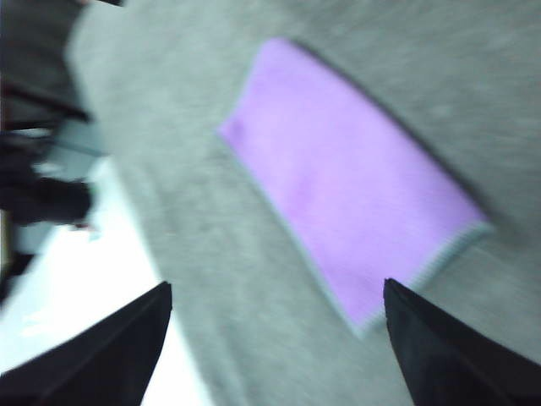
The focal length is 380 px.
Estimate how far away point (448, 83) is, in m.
0.256
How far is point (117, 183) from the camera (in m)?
0.512
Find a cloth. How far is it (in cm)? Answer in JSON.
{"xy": [373, 211], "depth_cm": 26.4}
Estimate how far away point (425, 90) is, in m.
0.266
